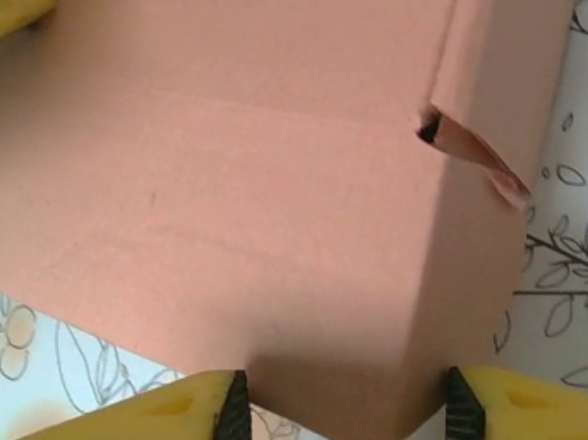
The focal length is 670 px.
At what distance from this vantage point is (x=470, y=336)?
0.334 ft

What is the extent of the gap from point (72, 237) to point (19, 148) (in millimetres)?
24

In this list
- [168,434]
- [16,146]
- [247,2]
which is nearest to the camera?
[168,434]

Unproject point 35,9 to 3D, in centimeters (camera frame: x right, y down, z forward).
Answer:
(-4.6, -3.8, 11.9)

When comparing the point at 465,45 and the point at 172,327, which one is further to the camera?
the point at 172,327

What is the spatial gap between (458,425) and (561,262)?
0.123 feet

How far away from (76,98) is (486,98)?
73 millimetres

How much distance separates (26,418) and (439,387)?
0.359 feet

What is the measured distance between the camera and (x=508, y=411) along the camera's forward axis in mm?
76

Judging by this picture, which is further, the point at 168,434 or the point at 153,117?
the point at 153,117

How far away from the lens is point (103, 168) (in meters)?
0.115

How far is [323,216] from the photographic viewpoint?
92 millimetres

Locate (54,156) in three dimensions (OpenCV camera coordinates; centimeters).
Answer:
(-4.3, -1.2, 12.2)

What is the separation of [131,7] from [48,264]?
47mm

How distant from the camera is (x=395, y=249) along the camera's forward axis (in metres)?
0.086

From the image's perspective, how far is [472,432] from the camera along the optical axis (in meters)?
0.082

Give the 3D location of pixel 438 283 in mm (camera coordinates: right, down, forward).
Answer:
(19, 8, 89)

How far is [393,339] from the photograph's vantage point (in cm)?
8.6

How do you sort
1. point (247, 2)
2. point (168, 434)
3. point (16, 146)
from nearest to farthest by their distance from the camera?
point (168, 434), point (247, 2), point (16, 146)

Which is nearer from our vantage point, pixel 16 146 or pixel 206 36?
pixel 206 36

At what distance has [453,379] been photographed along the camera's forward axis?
9.0 cm

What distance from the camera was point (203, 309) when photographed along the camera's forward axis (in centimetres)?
10.1
